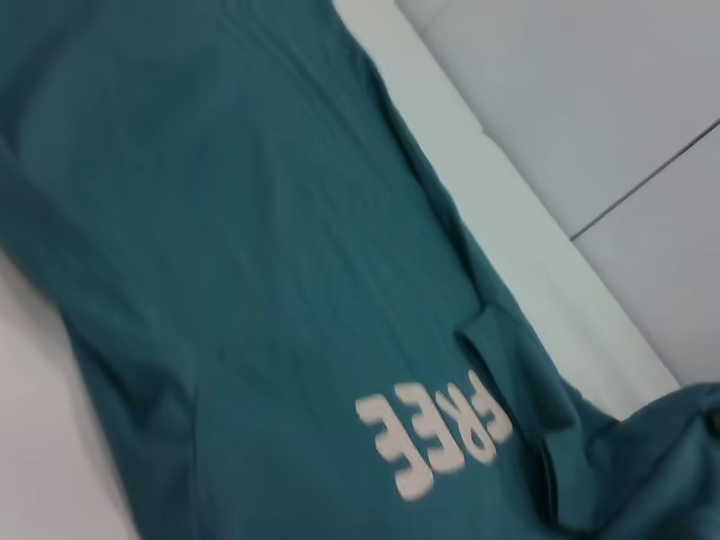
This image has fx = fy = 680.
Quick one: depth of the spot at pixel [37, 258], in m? About 0.265 m from the camera.
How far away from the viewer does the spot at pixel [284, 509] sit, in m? Its depth is about 0.279 m.
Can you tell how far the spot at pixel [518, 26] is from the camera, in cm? I'd say 93.1 cm.
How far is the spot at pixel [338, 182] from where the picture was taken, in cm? Estimated at 50.9 cm.
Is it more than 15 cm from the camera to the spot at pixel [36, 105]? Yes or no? Yes
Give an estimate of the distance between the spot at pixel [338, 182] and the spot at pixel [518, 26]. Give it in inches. That's roughly 21.7 in.
